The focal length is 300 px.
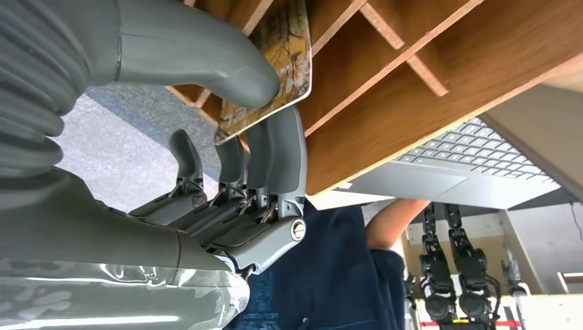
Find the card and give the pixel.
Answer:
(279, 64)

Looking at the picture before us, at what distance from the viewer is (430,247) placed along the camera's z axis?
1910 millimetres

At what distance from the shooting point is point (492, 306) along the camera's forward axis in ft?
5.109
